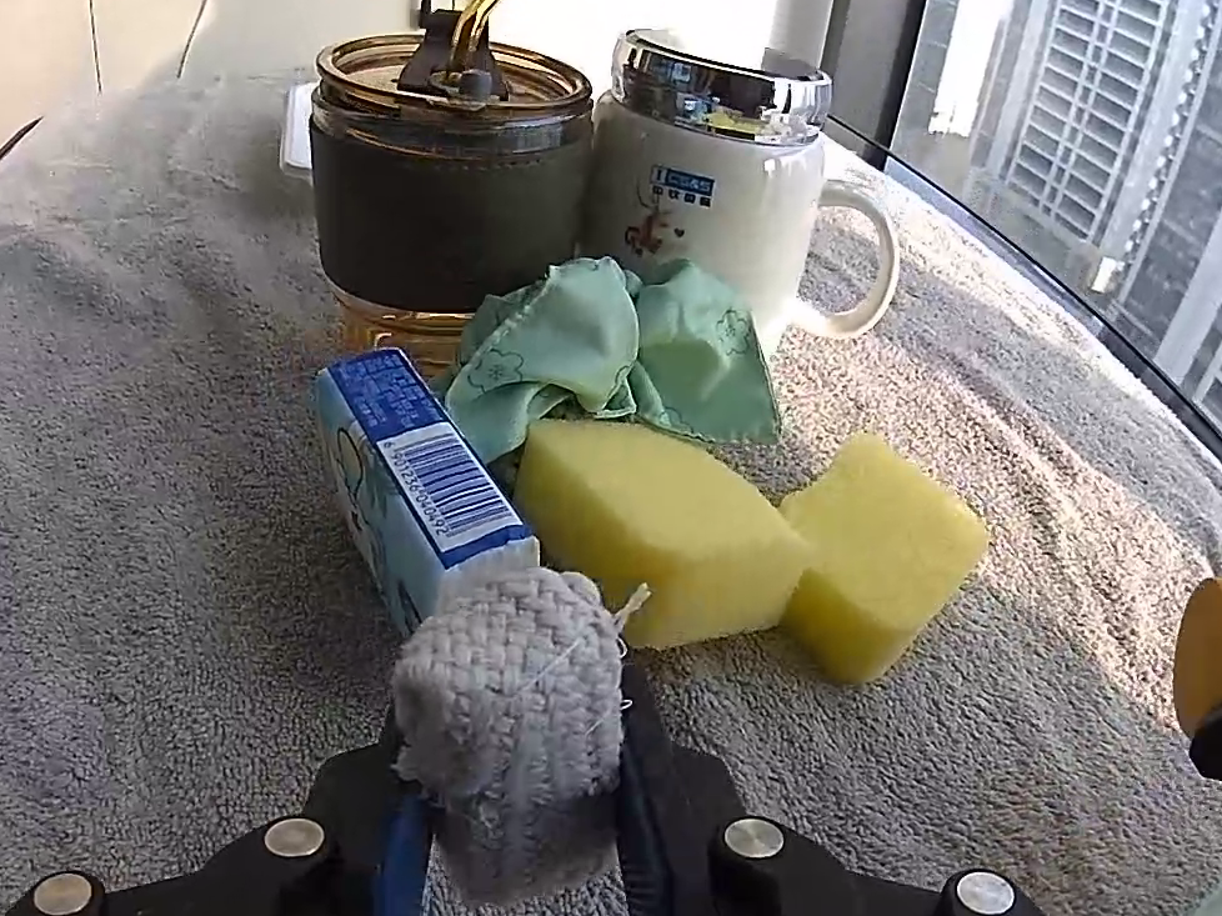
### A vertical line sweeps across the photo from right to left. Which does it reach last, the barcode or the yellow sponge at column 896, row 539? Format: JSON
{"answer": "the barcode"}

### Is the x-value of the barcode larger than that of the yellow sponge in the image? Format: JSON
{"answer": "no"}

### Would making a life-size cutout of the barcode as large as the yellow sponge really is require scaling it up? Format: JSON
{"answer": "yes"}

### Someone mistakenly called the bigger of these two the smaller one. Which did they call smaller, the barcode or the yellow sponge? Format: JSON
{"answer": "the yellow sponge"}

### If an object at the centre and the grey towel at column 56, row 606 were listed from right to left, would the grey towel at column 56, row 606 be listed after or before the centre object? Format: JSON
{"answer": "after"}

